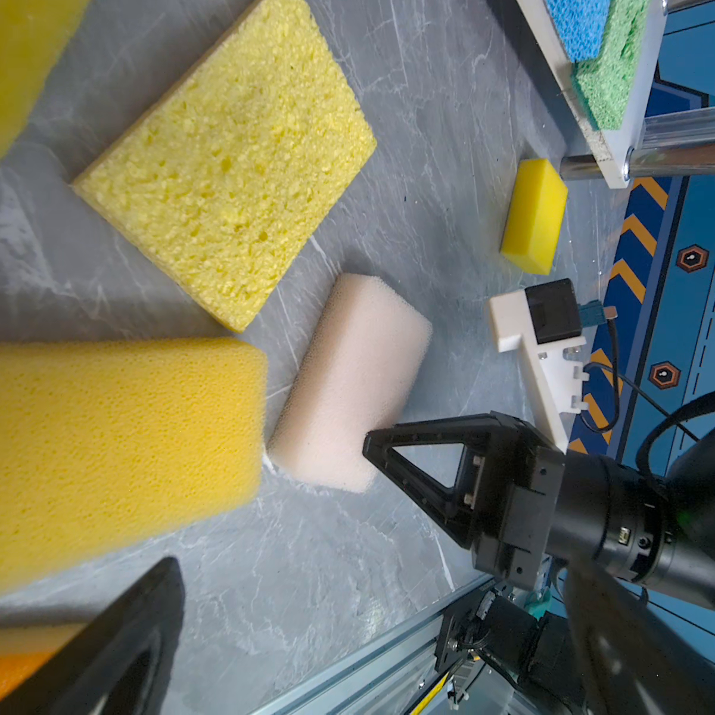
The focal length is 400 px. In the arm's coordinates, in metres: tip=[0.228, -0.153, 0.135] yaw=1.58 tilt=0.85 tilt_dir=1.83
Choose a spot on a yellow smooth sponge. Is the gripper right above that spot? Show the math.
Yellow smooth sponge: pixel (62, 450)
Going straight down, the gripper lands at: (182, 440)
Offset right in the picture ≈ -0.037 m
Offset up in the picture ≈ 0.011 m (measured parallel to the ground, though from here the point appears below the landing spot)
Picture right, in the arm's axes = (cos(yaw), sin(yaw)) = (cos(1.58), sin(1.58)) = (-0.009, 1.000)
Picture up, in the arm's axes = (-sin(yaw), cos(yaw)) = (-1.000, -0.009)
Move = offset right × picture right + offset up × picture up = -0.037 × (-0.009, 1.000) + 0.011 × (-1.000, -0.009) = (-0.011, -0.037) m
Target = tip + move = (0.228, -0.153) + (-0.011, -0.037) = (0.217, -0.190) m
Distance to move = √((-0.011)² + (-0.037)²) = 0.039 m
Lined up (within 0.02 m)? 0.039 ≥ 0.02, so no
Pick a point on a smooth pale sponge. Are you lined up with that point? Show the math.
Smooth pale sponge: pixel (356, 378)
Going straight down, the gripper lands at: (182, 440)
Offset right in the picture ≈ 0.097 m
Offset up in the picture ≈ -0.001 m
Picture right, in the arm's axes = (cos(yaw), sin(yaw)) = (cos(1.58), sin(1.58)) = (-0.009, 1.000)
Picture up, in the arm's axes = (-sin(yaw), cos(yaw)) = (-1.000, -0.009)
Move = offset right × picture right + offset up × picture up = 0.097 × (-0.009, 1.000) + (-0.001) × (-1.000, -0.009) = (0.000, 0.097) m
Target = tip + move = (0.228, -0.153) + (0.000, 0.097) = (0.228, -0.056) m
Distance to move = √(0.000² + 0.097²) = 0.097 m
Lined up (within 0.02 m)? 0.097 ≥ 0.02, so no
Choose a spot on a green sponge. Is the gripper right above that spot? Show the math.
Green sponge: pixel (602, 78)
Going straight down, the gripper lands at: (182, 440)
Offset right in the picture ≈ 0.277 m
Offset up in the picture ≈ 0.166 m
Picture right, in the arm's axes = (cos(yaw), sin(yaw)) = (cos(1.58), sin(1.58)) = (-0.009, 1.000)
Picture up, in the arm's axes = (-sin(yaw), cos(yaw)) = (-1.000, -0.009)
Move = offset right × picture right + offset up × picture up = 0.277 × (-0.009, 1.000) + 0.166 × (-1.000, -0.009) = (-0.168, 0.276) m
Target = tip + move = (0.228, -0.153) + (-0.168, 0.276) = (0.060, 0.123) m
Distance to move = √((-0.168)² + 0.276²) = 0.323 m
Lined up (within 0.02 m)? 0.323 ≥ 0.02, so no
